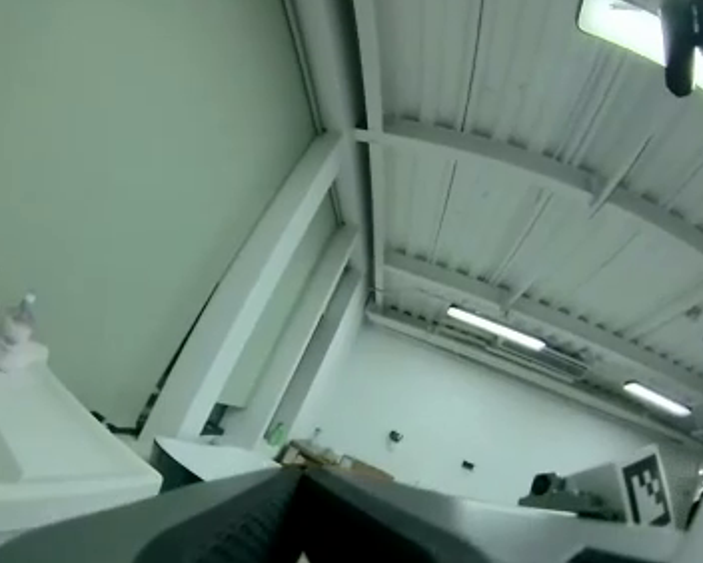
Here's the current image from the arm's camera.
[request] Distance of pixel (436, 414) from camera < 20 feet? Reply YES or NO.
[reply] YES
[request] Distance of pixel (470, 330) from camera < 27 feet? Reply YES or NO.
[reply] YES
[request] Distance of pixel (156, 138) from camera < 4.9 feet? Reply YES or NO.
[reply] YES
[request] Distance of pixel (166, 328) from camera < 7.8 feet? Reply YES or NO.
[reply] YES
[request] Distance of pixel (270, 322) from camera < 3 feet? Reply YES or NO.
[reply] NO
[request] Distance of pixel (204, 346) from camera < 3 feet? Reply YES or NO.
[reply] NO
